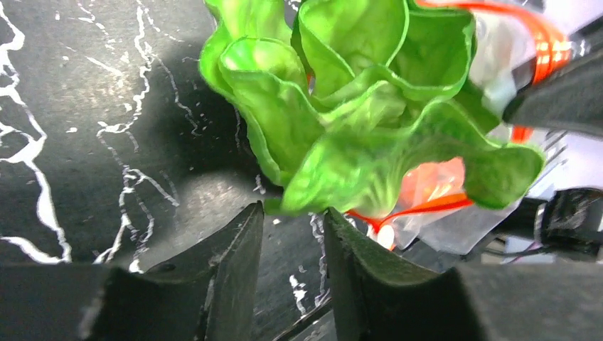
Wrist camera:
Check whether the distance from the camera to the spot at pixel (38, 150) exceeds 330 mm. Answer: No.
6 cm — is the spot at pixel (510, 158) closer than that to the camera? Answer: No.
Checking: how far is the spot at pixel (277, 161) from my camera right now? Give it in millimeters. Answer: 133 mm.
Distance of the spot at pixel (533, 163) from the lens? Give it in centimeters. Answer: 12.4 cm.
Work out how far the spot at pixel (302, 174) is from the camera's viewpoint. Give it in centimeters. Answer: 11.6 cm.
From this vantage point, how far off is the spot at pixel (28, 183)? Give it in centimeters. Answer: 16.3 cm.
